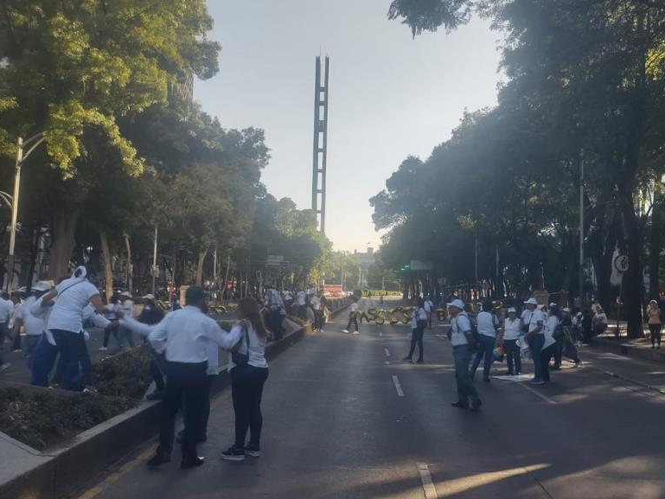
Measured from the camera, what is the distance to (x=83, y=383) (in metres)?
10.5

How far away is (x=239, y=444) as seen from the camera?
322 inches

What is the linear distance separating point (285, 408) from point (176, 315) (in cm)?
474

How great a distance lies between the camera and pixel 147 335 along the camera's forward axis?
782cm

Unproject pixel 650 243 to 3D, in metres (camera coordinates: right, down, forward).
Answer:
(20.86, -0.40, 49.10)

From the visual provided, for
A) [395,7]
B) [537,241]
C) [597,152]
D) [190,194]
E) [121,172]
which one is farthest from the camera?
[537,241]

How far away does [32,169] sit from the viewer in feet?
105

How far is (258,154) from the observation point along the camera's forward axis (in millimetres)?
50738

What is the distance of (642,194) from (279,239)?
142 ft

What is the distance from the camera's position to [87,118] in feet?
91.4

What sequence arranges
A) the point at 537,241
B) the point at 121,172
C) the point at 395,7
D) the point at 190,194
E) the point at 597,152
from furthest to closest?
the point at 537,241
the point at 190,194
the point at 121,172
the point at 597,152
the point at 395,7

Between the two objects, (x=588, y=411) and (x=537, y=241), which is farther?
(x=537, y=241)

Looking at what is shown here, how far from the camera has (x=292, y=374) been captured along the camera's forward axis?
55.3 feet

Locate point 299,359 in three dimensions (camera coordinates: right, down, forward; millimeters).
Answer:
(-883, 2973, 20804)

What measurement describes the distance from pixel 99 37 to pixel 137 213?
971 centimetres

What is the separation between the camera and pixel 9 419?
7619 mm

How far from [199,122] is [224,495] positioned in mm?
37026

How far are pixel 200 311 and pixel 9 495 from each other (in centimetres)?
257

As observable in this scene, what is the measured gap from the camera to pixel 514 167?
35.8m

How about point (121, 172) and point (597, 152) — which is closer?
point (597, 152)

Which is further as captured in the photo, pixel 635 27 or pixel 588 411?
pixel 635 27

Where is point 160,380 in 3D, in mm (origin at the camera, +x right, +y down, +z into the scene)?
(-2279, 1734, 10313)

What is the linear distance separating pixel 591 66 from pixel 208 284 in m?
52.3
